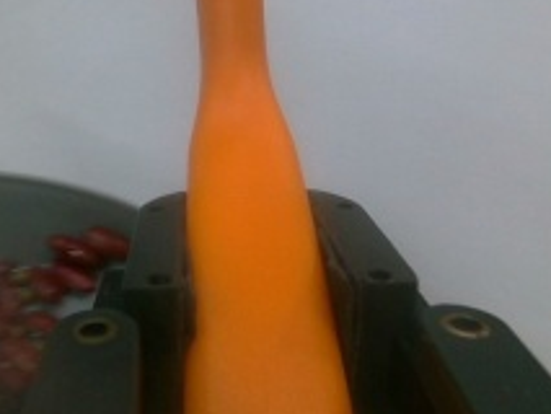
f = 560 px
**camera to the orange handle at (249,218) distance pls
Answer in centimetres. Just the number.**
9.6

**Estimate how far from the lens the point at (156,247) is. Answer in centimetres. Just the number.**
8.8

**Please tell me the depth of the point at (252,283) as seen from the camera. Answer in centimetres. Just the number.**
8.7

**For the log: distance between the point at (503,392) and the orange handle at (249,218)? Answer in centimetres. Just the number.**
4.7

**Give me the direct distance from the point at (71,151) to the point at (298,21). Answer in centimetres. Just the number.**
13.6

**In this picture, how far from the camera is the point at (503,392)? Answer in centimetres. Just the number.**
6.2

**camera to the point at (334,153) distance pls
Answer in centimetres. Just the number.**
21.5

